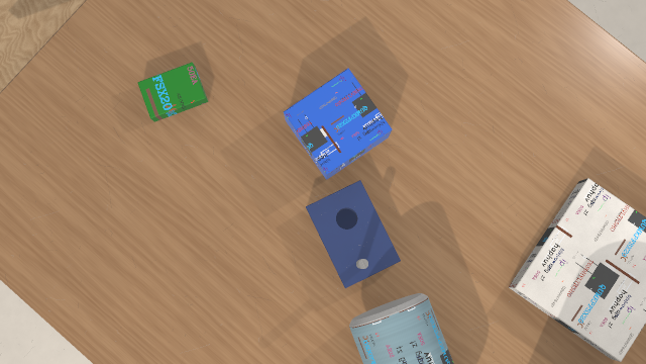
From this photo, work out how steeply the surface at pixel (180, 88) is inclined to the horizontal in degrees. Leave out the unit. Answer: 0
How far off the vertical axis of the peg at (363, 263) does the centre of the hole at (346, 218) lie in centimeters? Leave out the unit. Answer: 4.3
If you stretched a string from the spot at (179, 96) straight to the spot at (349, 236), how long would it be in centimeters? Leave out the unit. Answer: 20.7
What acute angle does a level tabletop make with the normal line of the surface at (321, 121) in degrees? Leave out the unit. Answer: 90
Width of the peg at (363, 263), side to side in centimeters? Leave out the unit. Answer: 0.9
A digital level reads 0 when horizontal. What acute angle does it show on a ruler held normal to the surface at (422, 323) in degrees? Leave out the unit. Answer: 54
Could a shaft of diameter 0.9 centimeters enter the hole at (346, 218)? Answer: Yes.
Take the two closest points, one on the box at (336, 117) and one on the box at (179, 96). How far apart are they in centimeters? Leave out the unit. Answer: 7.7
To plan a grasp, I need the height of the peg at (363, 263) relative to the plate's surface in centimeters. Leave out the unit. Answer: 4.3
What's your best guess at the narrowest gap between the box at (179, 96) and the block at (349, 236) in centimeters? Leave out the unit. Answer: 14.0
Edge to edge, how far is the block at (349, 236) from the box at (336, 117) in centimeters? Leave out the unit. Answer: 1.6
